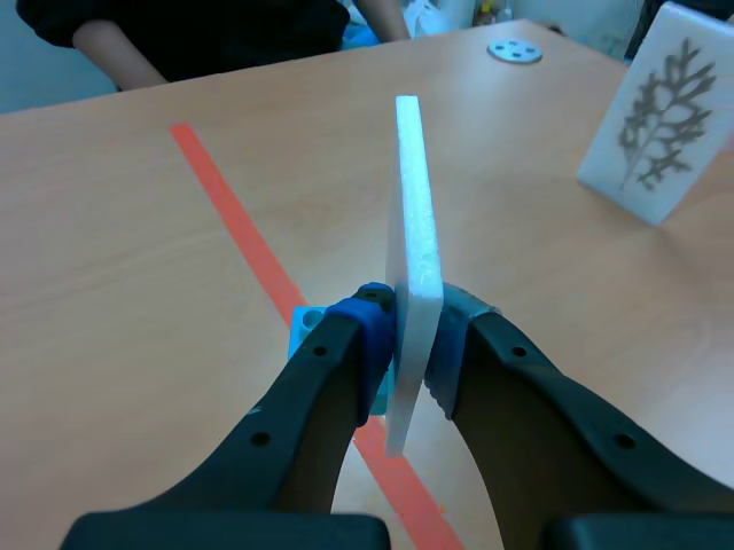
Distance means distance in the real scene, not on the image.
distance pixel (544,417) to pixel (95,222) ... 380 mm
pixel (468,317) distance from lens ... 103 mm
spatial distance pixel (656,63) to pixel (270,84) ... 392 mm
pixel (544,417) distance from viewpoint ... 75 mm
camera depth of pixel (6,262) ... 322 mm
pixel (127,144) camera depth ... 429 mm
